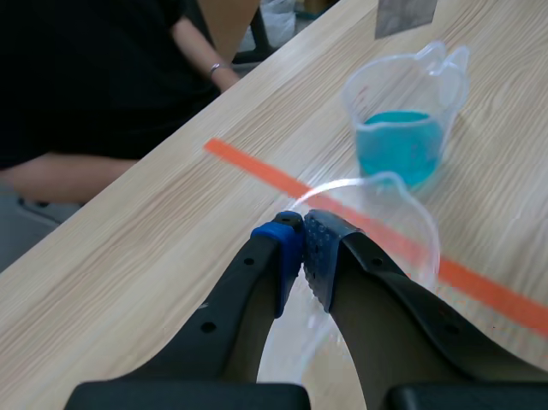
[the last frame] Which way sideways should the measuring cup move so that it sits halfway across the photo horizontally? Left
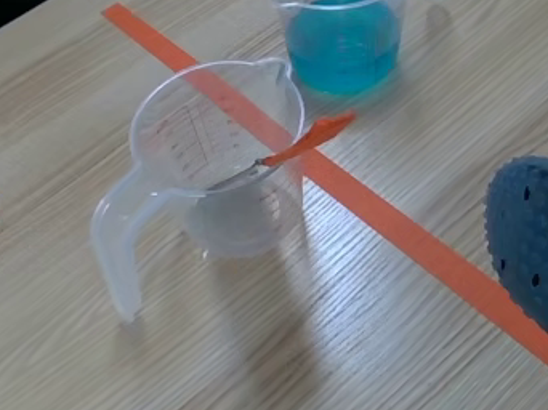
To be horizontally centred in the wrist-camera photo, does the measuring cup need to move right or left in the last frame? Right
